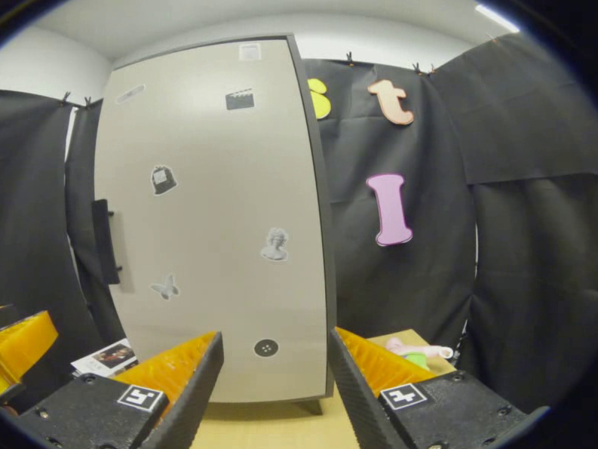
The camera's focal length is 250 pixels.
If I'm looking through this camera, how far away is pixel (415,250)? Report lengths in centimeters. Approx. 85.9 cm.
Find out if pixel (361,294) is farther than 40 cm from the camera Yes.
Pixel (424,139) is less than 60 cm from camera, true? No.
